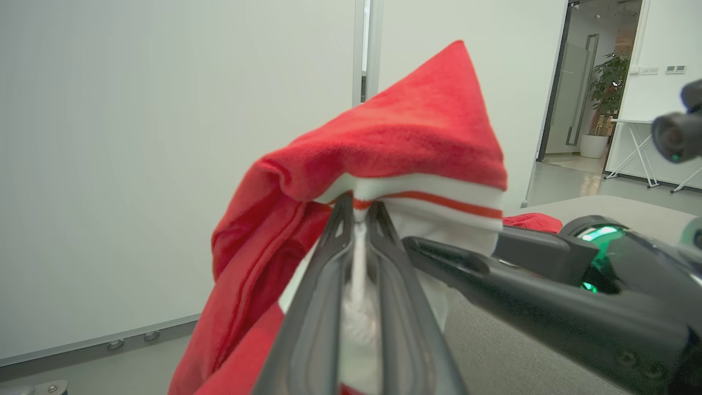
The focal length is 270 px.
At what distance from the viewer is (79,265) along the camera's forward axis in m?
0.583

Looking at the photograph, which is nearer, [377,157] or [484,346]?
[377,157]

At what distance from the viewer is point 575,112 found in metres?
4.020

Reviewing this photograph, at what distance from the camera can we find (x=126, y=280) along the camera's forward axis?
638 mm

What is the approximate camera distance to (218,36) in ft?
1.956

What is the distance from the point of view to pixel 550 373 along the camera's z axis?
36.0 centimetres

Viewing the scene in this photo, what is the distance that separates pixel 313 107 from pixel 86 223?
0.597 meters

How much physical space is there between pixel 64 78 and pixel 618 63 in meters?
5.610

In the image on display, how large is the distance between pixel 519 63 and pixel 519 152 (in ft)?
1.269

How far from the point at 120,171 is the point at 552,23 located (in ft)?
5.313

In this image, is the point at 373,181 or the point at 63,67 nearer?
the point at 373,181

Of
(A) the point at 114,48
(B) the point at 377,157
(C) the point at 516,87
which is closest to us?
(B) the point at 377,157

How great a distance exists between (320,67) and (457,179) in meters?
0.728

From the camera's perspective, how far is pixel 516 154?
4.051 ft

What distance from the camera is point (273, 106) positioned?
0.696 m

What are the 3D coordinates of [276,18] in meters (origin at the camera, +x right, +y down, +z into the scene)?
(-0.180, -0.414, 0.642)

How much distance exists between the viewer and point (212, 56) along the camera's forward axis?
602mm

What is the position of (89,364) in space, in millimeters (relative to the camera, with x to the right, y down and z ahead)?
(-666, 446, 636)

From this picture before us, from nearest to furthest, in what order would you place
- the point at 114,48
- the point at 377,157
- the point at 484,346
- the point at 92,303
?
the point at 377,157 < the point at 484,346 < the point at 114,48 < the point at 92,303

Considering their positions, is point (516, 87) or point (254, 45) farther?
point (516, 87)

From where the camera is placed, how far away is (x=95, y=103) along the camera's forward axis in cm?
52.7

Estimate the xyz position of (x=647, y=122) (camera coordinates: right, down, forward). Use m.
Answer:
(3.228, -0.736, 2.753)

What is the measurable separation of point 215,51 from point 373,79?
43.1cm
